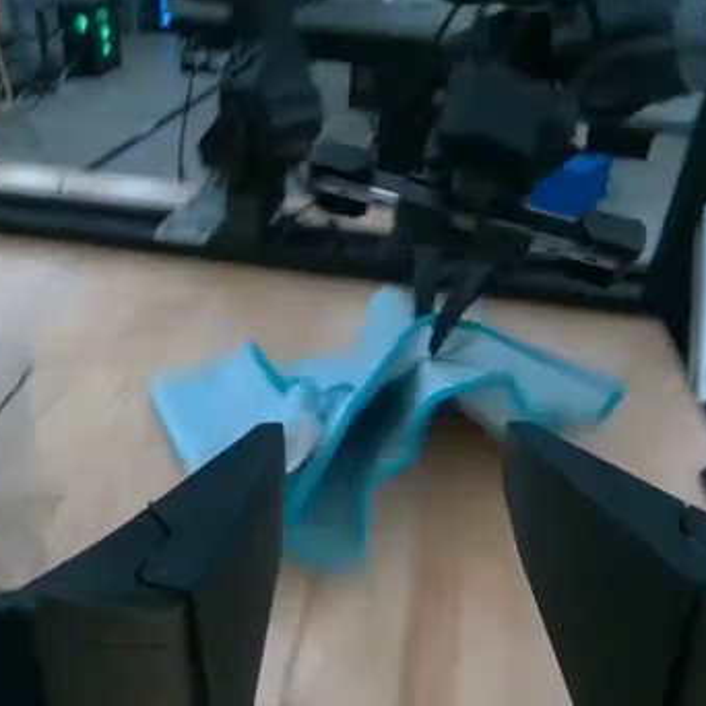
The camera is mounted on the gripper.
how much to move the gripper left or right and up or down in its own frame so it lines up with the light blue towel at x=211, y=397 left: 9.2 centimeters, then down: 12.4 centimeters
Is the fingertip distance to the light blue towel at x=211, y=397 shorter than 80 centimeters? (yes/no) yes
